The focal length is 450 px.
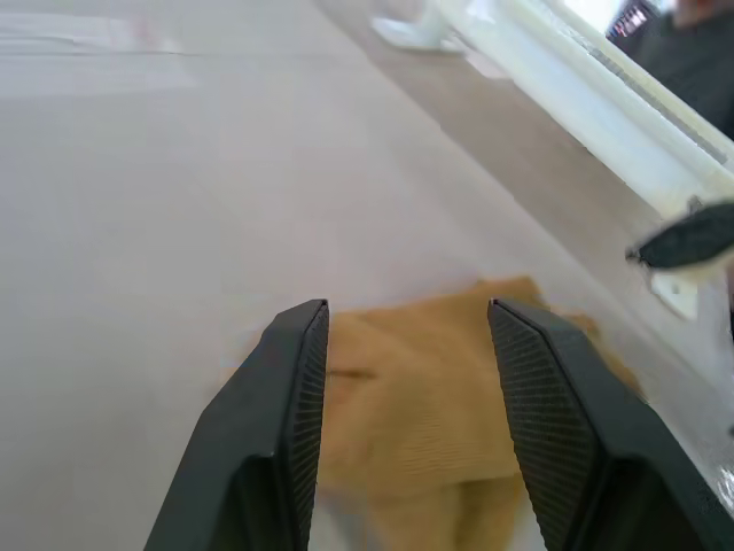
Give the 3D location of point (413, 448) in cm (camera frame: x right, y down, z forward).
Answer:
(1.4, 5.1, 13.6)

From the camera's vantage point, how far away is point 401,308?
0.184 m

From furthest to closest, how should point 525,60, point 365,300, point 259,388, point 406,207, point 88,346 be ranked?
1. point 525,60
2. point 406,207
3. point 365,300
4. point 88,346
5. point 259,388

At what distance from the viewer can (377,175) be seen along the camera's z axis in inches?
10.38

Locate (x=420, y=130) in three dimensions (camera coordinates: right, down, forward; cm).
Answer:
(4.1, -11.0, 33.4)

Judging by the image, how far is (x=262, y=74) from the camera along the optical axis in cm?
27.4

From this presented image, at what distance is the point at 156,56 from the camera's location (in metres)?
0.235

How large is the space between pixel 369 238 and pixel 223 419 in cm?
16.6

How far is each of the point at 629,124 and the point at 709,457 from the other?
0.693 feet

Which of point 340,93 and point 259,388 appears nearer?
point 259,388

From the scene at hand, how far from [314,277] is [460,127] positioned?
244 mm

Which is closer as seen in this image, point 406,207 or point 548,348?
point 548,348

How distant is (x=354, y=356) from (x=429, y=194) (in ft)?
0.508

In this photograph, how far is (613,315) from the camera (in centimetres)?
30.3

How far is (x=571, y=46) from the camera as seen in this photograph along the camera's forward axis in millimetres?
301

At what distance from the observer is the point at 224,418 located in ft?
0.208

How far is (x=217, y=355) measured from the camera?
145 mm

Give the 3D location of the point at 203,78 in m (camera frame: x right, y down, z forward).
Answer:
(-0.087, -0.108, 0.243)

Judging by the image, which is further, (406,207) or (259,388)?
(406,207)

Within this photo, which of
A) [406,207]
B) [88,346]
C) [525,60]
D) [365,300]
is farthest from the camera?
[525,60]

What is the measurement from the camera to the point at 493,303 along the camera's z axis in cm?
10.7

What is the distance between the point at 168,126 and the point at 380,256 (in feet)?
0.374
